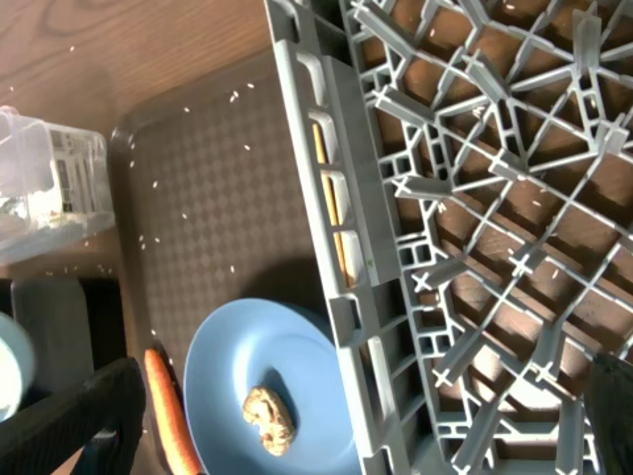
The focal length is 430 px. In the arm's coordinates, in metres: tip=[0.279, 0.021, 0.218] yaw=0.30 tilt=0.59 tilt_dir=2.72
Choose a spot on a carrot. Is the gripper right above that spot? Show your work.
Carrot: pixel (174, 426)
Going straight down, the gripper lands at: (512, 273)
Offset right in the image ≈ -0.331 m
Offset up in the image ≈ -0.184 m
Image right, in the arm's axes = (cos(yaw), sin(yaw)) = (cos(0.30), sin(0.30)) = (0.955, 0.296)
Image up, in the arm's axes = (-sin(yaw), cos(yaw)) = (-0.296, 0.955)
Move = offset right × image right + offset up × image up = -0.331 × (0.955, 0.296) + (-0.184) × (-0.296, 0.955) = (-0.262, -0.274) m
New position = tip + move = (0.279, 0.021) + (-0.262, -0.274) = (0.017, -0.253) m
Length of the move = √((-0.262)² + (-0.274)²) = 0.379 m
Lined up (within 0.02 m)? 0.379 ≥ 0.02, so no
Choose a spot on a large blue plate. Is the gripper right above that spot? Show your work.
Large blue plate: pixel (259, 345)
Going straight down, the gripper lands at: (512, 273)
Offset right in the image ≈ -0.224 m
Offset up in the image ≈ -0.084 m
Image right, in the arm's axes = (cos(yaw), sin(yaw)) = (cos(0.30), sin(0.30)) = (0.955, 0.296)
Image up, in the arm's axes = (-sin(yaw), cos(yaw)) = (-0.296, 0.955)
Move = offset right × image right + offset up × image up = -0.224 × (0.955, 0.296) + (-0.084) × (-0.296, 0.955) = (-0.189, -0.147) m
New position = tip + move = (0.279, 0.021) + (-0.189, -0.147) = (0.090, -0.126) m
Length of the move = √((-0.189)² + (-0.147)²) = 0.239 m
Lined up (within 0.02 m)? 0.239 ≥ 0.02, so no
